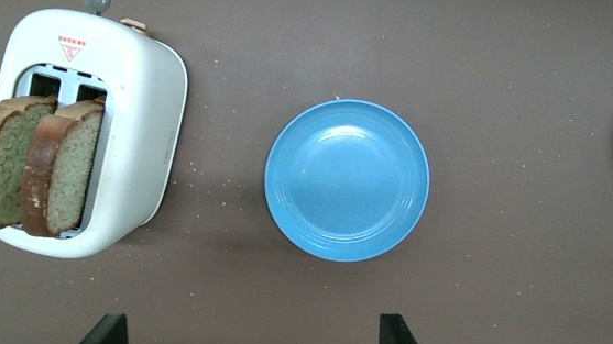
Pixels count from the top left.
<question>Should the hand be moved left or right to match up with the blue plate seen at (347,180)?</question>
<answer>Right.</answer>
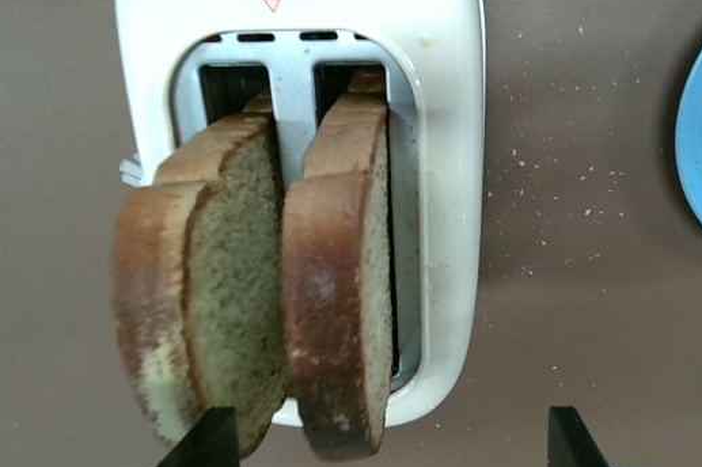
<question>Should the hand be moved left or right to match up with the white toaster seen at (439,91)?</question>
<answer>Right.</answer>
